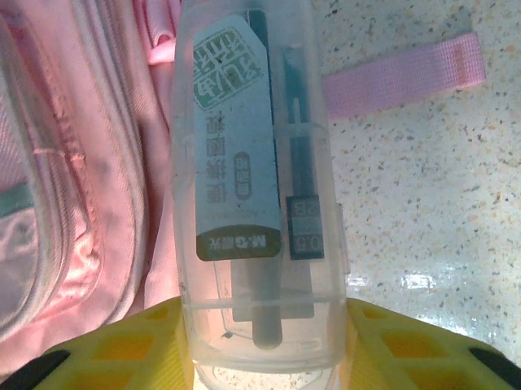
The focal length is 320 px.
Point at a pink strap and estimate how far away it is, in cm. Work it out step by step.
Pixel: (399, 77)
Endpoints: (397, 54), (410, 102)
Size in pixels = √((410 − 397)² + (102 − 54)²) = 50 px
Real size ≈ 2.7 cm
Distance = focal length × real size / size in pixels = 320 × 2.7 / 50 = 17.3 cm
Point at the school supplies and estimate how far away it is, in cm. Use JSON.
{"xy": [252, 187], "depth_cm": 7.4}
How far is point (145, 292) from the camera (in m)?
0.149
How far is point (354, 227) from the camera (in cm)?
19.2
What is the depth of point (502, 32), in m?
0.161
